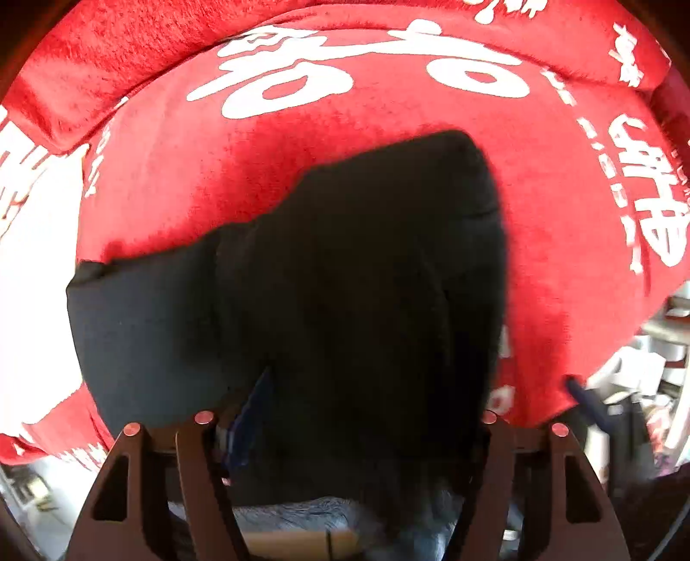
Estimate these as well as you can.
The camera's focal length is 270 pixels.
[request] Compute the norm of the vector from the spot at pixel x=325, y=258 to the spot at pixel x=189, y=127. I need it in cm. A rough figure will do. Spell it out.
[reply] twenty centimetres
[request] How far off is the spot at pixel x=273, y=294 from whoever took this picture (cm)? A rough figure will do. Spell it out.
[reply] fourteen centimetres
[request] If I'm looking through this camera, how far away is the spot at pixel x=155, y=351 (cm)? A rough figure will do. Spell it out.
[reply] fifteen centimetres
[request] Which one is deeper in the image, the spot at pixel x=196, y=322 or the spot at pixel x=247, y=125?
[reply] the spot at pixel x=247, y=125
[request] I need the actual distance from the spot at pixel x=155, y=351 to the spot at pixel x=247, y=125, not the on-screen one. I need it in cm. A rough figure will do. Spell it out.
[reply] nineteen centimetres
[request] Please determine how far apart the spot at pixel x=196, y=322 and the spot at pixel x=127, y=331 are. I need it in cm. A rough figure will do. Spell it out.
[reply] seven centimetres
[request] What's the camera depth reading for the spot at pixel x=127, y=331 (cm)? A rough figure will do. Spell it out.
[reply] fifteen centimetres
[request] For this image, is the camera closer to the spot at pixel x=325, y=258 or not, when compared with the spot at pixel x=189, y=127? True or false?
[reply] true
